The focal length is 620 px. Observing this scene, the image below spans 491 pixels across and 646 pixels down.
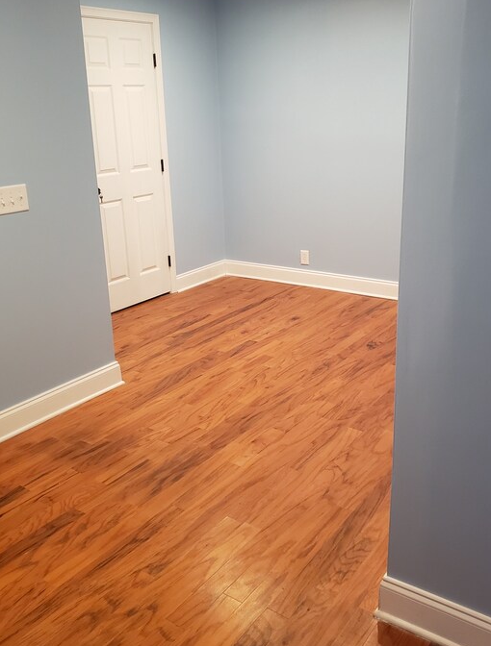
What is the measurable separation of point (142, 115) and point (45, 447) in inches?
111

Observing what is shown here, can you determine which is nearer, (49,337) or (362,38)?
(49,337)

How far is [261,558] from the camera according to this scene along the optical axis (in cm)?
218

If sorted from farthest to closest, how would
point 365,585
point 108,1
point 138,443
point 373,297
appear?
point 373,297 → point 108,1 → point 138,443 → point 365,585

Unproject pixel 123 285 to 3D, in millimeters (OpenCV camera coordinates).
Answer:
(-952, -298, 4824)

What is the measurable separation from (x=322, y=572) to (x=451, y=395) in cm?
85

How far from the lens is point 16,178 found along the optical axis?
282 cm

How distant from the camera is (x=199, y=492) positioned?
101 inches

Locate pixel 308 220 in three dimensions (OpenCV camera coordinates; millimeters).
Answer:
(532, -867, 5195)

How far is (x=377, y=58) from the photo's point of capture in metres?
4.48

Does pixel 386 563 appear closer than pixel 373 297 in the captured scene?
Yes

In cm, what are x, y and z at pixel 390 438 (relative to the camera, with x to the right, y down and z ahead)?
(68, 54, 292)

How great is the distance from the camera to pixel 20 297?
9.65 ft

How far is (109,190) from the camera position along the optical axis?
4581mm

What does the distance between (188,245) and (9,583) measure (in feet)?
11.8

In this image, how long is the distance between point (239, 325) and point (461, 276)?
119 inches

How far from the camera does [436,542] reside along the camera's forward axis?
5.78 ft

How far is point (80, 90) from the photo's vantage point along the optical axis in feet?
9.95

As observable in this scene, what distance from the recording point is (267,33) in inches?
193

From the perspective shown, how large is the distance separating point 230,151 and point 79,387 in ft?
9.60

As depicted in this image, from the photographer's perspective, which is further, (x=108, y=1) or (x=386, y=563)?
(x=108, y=1)

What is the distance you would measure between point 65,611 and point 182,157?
3884mm

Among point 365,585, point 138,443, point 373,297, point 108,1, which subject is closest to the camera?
point 365,585
